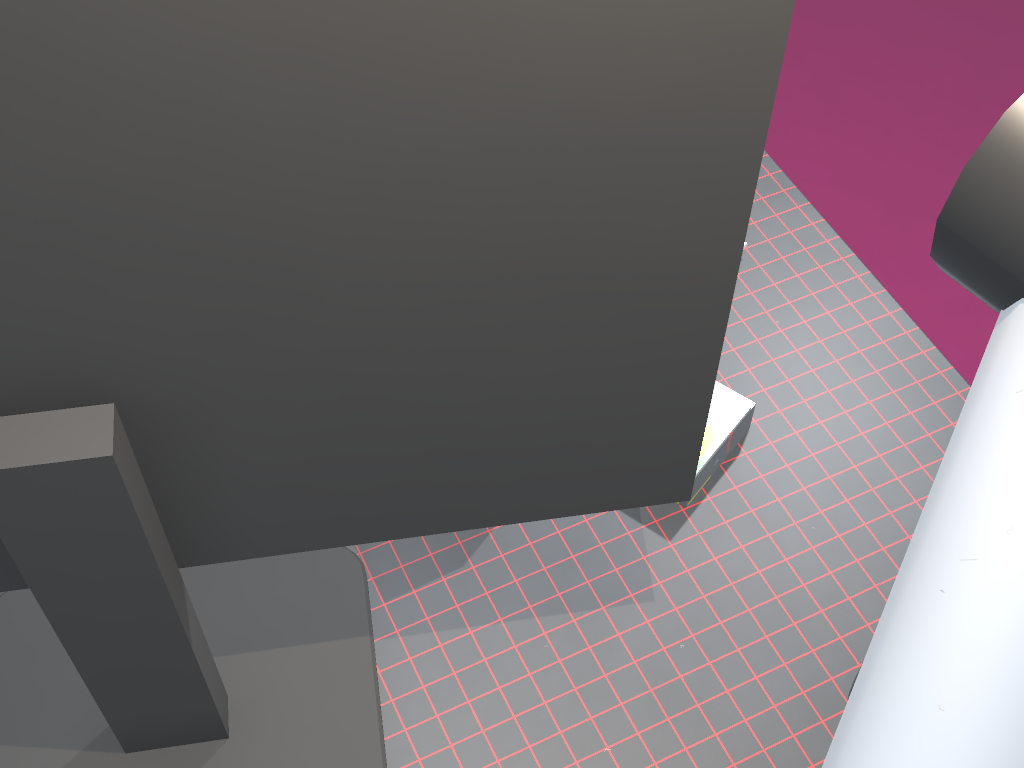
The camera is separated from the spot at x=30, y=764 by 27.7 inches.
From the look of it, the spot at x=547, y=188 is 18.2 inches from the camera.
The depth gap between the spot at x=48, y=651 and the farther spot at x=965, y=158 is 53.7 inches.
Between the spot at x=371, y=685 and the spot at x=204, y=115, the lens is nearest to the spot at x=204, y=115.
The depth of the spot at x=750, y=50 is 16.8 inches.
